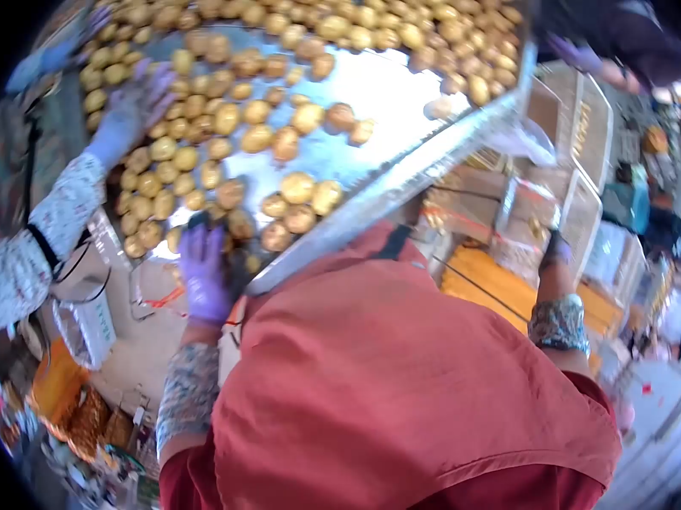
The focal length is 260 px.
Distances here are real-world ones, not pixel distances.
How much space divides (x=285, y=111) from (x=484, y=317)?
39.5cm

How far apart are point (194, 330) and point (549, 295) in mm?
544

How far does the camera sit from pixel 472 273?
120.3 centimetres

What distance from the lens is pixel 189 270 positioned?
0.326 metres

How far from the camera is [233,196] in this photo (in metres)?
0.365

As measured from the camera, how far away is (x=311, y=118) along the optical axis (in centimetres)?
34.1

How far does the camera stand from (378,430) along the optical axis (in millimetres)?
137

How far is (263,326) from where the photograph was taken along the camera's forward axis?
0.255 m

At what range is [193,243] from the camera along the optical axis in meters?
0.320

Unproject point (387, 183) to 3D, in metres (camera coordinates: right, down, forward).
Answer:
(0.067, -0.106, 0.369)

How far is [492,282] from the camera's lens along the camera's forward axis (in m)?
1.186

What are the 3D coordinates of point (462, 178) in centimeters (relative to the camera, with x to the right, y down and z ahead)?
(52.8, -34.4, 102.8)

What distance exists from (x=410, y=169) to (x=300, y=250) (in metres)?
0.204

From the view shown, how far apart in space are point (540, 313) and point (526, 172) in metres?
0.920

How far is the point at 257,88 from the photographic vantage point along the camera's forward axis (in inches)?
13.21

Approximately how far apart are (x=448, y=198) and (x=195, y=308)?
1026mm

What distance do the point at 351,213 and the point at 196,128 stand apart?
0.911 feet

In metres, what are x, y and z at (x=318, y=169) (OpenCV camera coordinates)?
(-0.037, -0.137, 0.405)
